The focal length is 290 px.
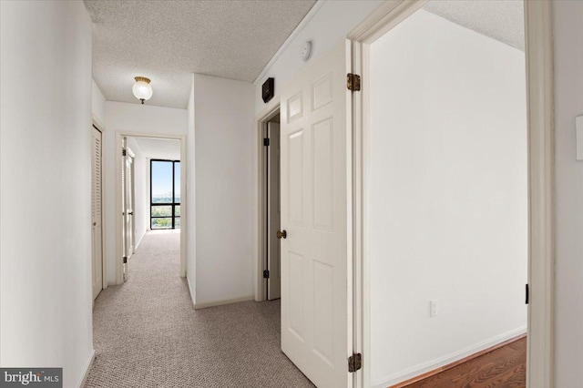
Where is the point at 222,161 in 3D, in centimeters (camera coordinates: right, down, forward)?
(-79, -37, 328)

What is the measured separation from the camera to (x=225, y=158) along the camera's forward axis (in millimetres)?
3289

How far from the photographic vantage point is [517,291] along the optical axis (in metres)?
2.41

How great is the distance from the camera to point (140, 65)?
291cm

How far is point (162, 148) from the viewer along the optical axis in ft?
26.7

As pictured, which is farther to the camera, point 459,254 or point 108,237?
point 108,237

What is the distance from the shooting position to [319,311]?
5.96 feet

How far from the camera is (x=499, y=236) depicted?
231 cm

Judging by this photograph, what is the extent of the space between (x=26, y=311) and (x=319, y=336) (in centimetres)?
145

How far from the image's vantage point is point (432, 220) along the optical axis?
1975mm

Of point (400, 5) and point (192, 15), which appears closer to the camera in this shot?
point (400, 5)

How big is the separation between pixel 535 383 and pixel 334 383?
1.09 meters

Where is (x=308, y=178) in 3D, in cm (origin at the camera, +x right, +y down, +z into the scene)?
(11, -10, 193)

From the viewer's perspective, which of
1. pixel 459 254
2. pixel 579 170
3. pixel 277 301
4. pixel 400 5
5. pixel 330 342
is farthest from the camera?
pixel 277 301

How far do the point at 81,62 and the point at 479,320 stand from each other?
337 centimetres

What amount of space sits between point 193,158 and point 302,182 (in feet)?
5.78

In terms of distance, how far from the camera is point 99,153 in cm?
371

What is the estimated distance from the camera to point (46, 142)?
4.28ft

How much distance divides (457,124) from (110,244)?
424cm

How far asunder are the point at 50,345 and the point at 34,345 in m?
0.21

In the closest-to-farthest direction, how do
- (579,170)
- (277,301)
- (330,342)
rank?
1. (579,170)
2. (330,342)
3. (277,301)

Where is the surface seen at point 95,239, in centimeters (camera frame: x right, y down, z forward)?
(-242, 57, 354)

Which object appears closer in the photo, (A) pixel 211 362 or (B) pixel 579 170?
(B) pixel 579 170
